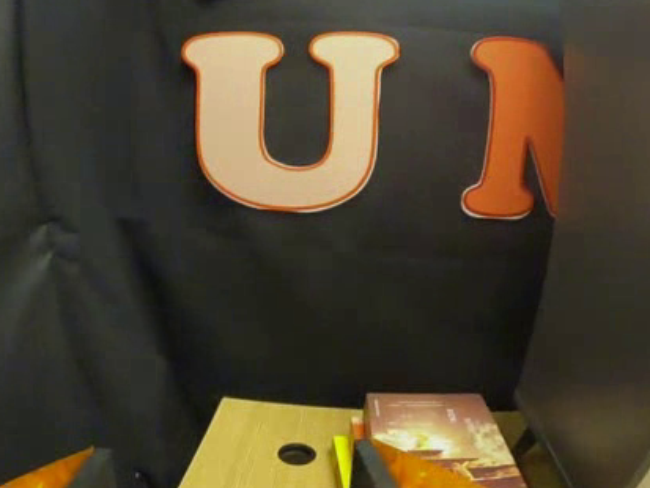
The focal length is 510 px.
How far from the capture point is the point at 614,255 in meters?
0.46

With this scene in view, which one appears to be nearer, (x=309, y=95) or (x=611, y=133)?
(x=611, y=133)

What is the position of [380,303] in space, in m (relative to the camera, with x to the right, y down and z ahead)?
(0.092, 0.109, 0.817)

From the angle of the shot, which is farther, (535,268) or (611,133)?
(535,268)

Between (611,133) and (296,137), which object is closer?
(611,133)

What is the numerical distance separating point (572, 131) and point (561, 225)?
0.442 feet

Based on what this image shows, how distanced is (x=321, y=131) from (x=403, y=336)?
0.40 metres

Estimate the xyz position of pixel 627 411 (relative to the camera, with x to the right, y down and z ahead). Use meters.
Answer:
(0.292, 0.175, 0.387)

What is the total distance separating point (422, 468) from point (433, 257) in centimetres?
67.2

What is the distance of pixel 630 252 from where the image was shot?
431mm

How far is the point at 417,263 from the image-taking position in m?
0.80

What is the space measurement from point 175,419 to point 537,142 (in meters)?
0.88

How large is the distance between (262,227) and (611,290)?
1.753ft

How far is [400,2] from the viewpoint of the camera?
704 millimetres

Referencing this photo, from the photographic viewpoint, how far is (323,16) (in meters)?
0.71

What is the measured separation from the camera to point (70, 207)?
2.434 feet

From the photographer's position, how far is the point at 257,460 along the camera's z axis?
667 millimetres

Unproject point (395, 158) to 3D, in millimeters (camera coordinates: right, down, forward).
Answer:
(111, -147, 756)

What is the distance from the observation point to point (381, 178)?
2.514 ft

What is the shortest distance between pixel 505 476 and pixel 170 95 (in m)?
0.79

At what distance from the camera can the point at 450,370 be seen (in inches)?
32.98
